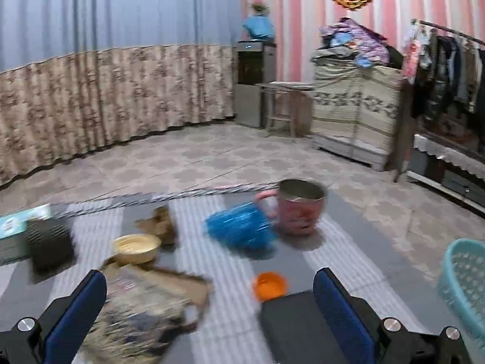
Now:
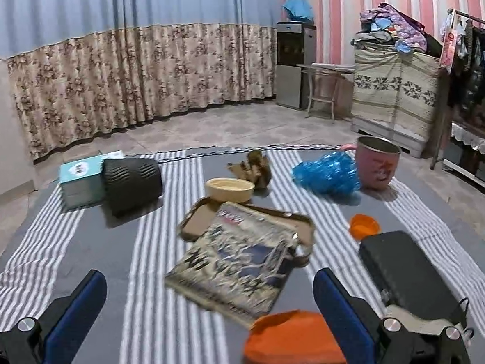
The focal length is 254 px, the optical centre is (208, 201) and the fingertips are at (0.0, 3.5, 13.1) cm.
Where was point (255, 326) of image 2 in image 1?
out of view
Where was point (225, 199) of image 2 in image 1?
[126, 261]
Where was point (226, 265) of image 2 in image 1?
[112, 331]
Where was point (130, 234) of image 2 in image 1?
[48, 291]
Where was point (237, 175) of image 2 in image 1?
[149, 230]
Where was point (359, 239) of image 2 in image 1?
[260, 301]
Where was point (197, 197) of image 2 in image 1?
[109, 254]
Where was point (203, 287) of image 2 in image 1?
[93, 349]
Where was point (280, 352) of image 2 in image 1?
out of view
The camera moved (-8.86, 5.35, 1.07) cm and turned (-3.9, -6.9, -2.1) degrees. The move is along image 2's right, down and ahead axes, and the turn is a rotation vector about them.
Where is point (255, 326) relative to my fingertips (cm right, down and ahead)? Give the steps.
In image 1: out of view, so can't triangulate
Depth by eye ≈ 17.7 cm
Right of the camera ≈ 3.6 cm
Down from the camera ≈ 9.7 cm
From the fingertips = (right, down, depth) - fingertips = (3.6, 9.7, 17.7) - (0.0, 3.5, 13.1) = (3.6, 6.2, 4.6) cm
Would the fingertips close on that exact spot? no
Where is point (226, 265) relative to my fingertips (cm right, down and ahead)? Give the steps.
In image 1: (112, 331)
Lens distortion: too large to triangulate
Depth by eye ≈ 22.4 cm
Right of the camera ≈ 1.6 cm
Down from the camera ≈ 5.8 cm
From the fingertips = (right, down, depth) - fingertips = (1.6, 5.8, 22.4) - (0.0, 3.5, 13.1) = (1.6, 2.3, 9.3) cm
Would the fingertips close on that exact spot? no
